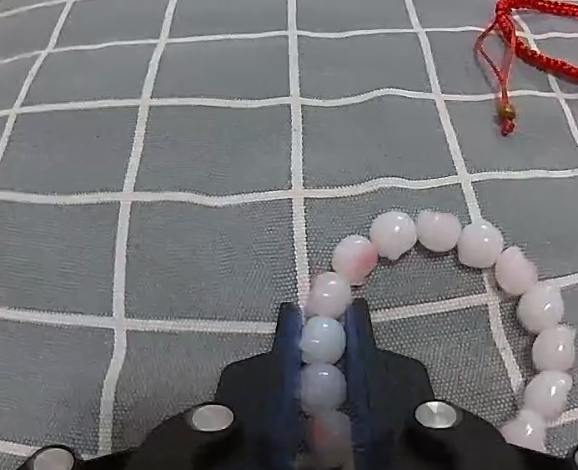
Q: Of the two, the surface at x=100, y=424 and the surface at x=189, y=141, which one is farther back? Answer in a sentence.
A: I think the surface at x=189, y=141.
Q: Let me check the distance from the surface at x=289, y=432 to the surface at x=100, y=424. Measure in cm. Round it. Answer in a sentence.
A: My estimate is 5 cm.
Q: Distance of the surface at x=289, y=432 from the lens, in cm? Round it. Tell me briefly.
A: Around 8 cm.
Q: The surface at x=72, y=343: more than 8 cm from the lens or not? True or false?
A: true
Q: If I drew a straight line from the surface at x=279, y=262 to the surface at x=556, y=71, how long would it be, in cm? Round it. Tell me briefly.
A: Straight line: 13 cm.
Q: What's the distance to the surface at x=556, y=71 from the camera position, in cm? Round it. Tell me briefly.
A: Maybe 17 cm.
